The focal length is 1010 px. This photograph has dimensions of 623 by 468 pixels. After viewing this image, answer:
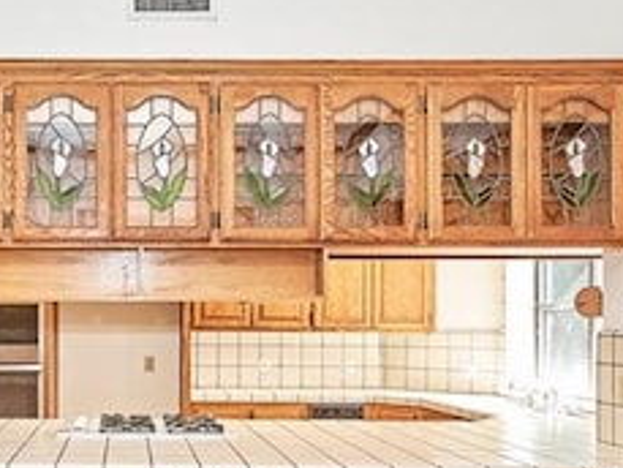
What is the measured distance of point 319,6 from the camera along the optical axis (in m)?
3.74

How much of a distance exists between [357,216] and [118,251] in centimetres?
89

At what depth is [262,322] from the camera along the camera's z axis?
21.3ft

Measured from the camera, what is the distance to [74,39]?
141 inches

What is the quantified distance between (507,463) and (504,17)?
63.0 inches

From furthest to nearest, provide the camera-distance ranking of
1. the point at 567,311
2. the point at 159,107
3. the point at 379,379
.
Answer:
the point at 379,379 > the point at 567,311 > the point at 159,107

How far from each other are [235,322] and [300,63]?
3.10 m

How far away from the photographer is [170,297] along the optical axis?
379 cm

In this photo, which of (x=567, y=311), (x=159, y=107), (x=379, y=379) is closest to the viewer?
(x=159, y=107)

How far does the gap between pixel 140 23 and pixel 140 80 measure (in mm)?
218

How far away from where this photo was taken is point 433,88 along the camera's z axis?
3.71 metres

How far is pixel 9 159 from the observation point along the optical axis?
11.4 ft

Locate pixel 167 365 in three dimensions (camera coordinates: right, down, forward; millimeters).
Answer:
(-1028, 937, 7038)

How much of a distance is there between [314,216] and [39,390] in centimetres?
390

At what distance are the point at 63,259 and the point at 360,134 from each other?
118 cm

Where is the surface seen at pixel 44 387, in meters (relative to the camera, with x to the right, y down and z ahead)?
(-1.86, 1.07, 6.81)

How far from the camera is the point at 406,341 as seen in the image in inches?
265

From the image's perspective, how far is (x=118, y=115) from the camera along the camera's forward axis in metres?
3.55

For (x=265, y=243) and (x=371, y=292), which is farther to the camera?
(x=371, y=292)

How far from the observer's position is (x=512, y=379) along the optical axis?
620 cm

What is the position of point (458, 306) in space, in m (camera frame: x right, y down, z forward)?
(0.90, 0.46, 6.53)

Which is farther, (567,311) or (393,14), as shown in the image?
(567,311)

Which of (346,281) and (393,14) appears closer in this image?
(393,14)
